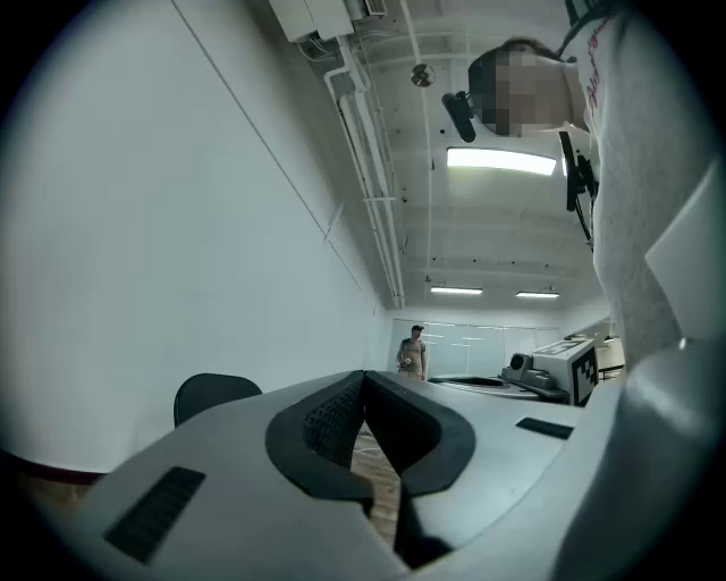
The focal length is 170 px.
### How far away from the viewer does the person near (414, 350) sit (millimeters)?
3079 millimeters.

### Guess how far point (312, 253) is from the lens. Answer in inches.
57.5 inches.

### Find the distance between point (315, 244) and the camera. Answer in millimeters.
1502 millimeters.

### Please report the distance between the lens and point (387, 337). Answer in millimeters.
4553 millimeters.

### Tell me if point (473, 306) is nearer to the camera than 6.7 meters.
Yes.

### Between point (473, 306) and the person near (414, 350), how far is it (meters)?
2.519 meters.

